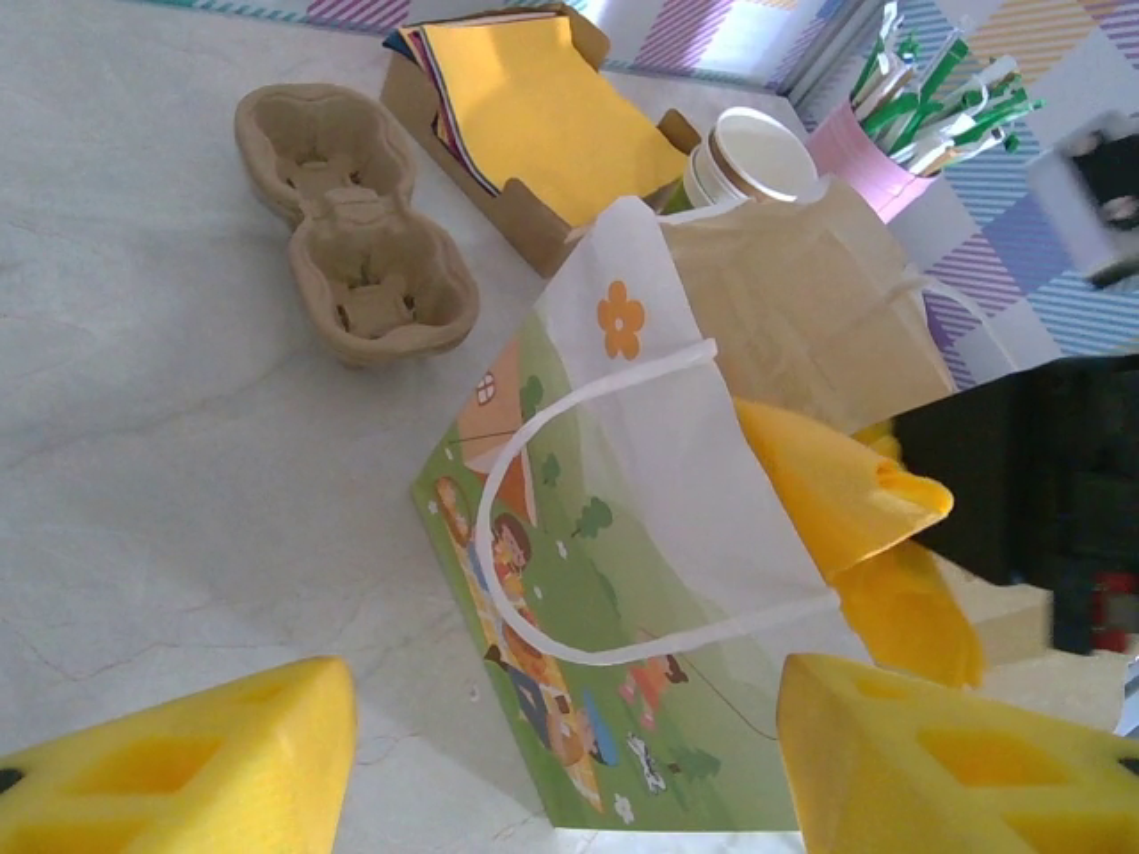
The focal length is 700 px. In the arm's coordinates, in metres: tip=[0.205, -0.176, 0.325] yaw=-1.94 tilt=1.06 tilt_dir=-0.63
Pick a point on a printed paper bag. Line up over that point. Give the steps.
Printed paper bag: at (611, 529)
Spot straight below the gripper: (291, 810)
Error right in the image ~ 0.075 m
Error up in the image ~ 0.083 m
Image right, in the arm's axes = (cos(yaw), sin(yaw)) = (cos(-1.94), sin(-1.94)) = (-0.361, -0.933)
Image up, in the arm's axes = (-sin(yaw), cos(yaw)) = (0.933, -0.361)
Move = error right * image right + error up * image up = 0.075 * (-0.361, -0.933) + 0.083 * (0.933, -0.361) = (0.050, -0.100) m
Goal = tip + move = (0.205, -0.176) + (0.050, -0.100) = (0.255, -0.276) m
Distance to move = sqrt(0.050**2 + (-0.100)**2) = 0.112 m
Lined up to begin with (within 0.02 m)? 0.112 >= 0.02, so no
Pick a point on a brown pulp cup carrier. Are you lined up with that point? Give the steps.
Brown pulp cup carrier: at (385, 283)
Spot straight below the gripper: (291, 810)
Error right in the image ~ 0.001 m
Error up in the image ~ 0.310 m
Image right, in the arm's axes = (cos(yaw), sin(yaw)) = (cos(-1.94), sin(-1.94)) = (-0.361, -0.933)
Image up, in the arm's axes = (-sin(yaw), cos(yaw)) = (0.933, -0.361)
Move = error right * image right + error up * image up = 0.001 * (-0.361, -0.933) + 0.310 * (0.933, -0.361) = (0.289, -0.113) m
Goal = tip + move = (0.205, -0.176) + (0.289, -0.113) = (0.494, -0.289) m
Distance to move = sqrt(0.289**2 + (-0.113)**2) = 0.310 m
Lined up (within 0.02 m)? 0.310 >= 0.02, so no
